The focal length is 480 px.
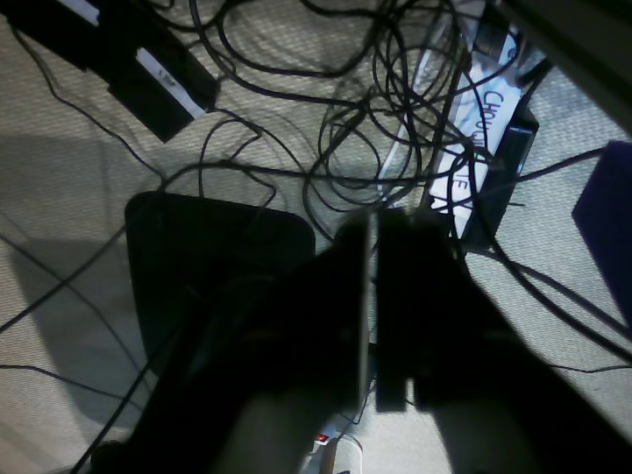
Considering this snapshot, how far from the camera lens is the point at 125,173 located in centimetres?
87.8

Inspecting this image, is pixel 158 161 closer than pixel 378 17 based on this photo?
No

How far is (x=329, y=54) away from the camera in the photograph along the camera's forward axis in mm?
713

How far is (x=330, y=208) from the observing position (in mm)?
839

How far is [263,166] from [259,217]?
0.09 m

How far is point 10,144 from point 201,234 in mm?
338

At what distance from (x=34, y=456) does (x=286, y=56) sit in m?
1.30

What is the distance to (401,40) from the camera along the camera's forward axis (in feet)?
2.19

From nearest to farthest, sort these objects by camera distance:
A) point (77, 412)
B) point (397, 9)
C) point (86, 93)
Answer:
point (397, 9), point (86, 93), point (77, 412)

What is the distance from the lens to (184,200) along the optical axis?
875 millimetres

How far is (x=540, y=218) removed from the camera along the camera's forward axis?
78.9 centimetres

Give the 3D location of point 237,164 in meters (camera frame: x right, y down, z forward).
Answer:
(-0.125, -0.119, 0.833)

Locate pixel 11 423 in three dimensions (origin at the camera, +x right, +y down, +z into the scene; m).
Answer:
(-0.771, 0.485, 1.321)

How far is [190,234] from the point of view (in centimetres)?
90.5

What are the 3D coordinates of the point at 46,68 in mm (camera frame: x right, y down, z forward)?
(-402, -253, 811)

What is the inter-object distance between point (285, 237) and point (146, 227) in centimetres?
25.4

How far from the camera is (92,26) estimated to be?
719mm

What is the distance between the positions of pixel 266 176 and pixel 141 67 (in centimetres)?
23.4

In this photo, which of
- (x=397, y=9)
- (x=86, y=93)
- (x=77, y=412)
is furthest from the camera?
(x=77, y=412)

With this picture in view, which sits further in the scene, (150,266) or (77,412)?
(77,412)

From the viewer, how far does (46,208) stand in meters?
0.95

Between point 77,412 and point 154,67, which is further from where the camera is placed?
point 77,412

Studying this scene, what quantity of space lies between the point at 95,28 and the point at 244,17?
0.650 ft
